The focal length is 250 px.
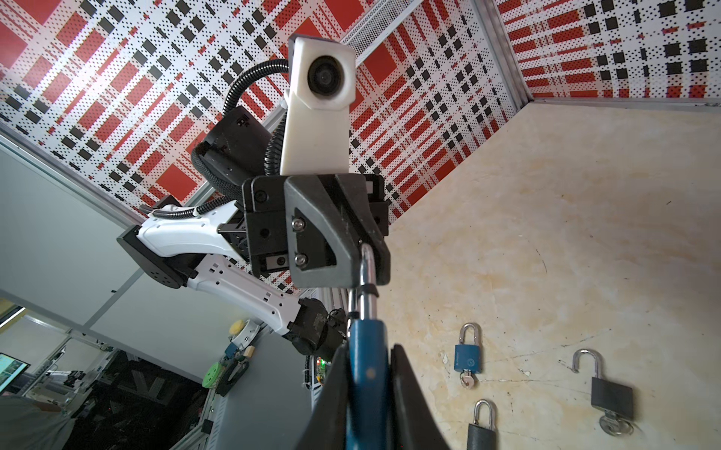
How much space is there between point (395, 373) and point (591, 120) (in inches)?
27.31

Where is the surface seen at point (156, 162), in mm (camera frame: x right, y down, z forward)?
(-528, -136, 640)

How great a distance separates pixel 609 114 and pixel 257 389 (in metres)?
1.02

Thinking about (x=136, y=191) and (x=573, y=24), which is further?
(x=136, y=191)

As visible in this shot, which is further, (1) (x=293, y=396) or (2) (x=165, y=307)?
(2) (x=165, y=307)

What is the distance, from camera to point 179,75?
582 millimetres

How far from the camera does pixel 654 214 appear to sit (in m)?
0.35

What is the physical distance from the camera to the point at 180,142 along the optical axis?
0.64m

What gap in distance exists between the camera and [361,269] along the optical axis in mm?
103

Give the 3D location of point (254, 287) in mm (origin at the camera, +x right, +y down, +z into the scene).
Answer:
(-206, 117, 469)

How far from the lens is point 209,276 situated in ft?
1.43

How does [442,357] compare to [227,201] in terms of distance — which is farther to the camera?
[442,357]

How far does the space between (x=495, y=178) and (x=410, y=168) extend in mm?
256

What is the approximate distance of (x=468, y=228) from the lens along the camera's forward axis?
562 mm

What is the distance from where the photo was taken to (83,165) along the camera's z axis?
60.5cm

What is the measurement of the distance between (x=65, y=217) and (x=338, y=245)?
3.027ft

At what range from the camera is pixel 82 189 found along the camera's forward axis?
0.61 meters

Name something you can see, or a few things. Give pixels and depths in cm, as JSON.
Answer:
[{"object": "silver shackle", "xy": [366, 280], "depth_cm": 9.8}, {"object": "open black padlock", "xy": [610, 397], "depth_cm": 26.7}, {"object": "blue padlock", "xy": [466, 356], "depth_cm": 38.2}]
